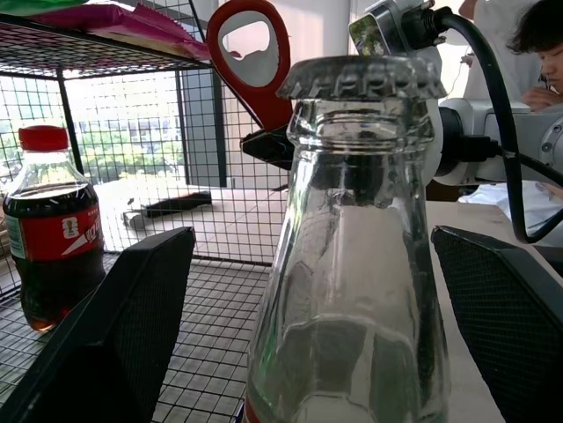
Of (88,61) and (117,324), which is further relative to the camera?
(88,61)

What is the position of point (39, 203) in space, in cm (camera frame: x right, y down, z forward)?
(-17.1, -0.7, 24.1)

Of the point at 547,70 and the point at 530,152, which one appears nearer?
the point at 530,152

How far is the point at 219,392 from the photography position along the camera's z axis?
0.697ft

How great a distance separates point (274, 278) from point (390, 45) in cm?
17.0

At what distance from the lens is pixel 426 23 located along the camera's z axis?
0.604ft

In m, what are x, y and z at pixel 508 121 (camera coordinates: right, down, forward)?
(0.113, -0.046, 0.172)

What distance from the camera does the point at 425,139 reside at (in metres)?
0.08

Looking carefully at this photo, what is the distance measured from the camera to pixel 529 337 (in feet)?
0.21

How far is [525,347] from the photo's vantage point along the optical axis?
64 mm

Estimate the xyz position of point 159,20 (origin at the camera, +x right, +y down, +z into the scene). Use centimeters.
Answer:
(-7.4, -11.7, 20.8)

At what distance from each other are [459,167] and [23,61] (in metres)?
0.36

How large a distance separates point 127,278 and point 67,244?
232 millimetres

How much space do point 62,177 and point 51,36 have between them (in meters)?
0.10

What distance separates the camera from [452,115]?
0.775 feet

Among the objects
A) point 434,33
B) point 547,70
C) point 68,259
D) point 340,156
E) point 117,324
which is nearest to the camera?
point 117,324

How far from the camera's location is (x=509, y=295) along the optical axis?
7.0 cm

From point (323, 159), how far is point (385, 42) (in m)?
0.15

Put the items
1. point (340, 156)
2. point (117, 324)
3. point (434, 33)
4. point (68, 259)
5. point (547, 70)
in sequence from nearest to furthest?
point (117, 324)
point (340, 156)
point (434, 33)
point (68, 259)
point (547, 70)

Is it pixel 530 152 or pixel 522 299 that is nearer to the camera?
pixel 522 299

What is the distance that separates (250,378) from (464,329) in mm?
53

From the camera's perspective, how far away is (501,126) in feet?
0.58

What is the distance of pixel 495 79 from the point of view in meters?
0.16
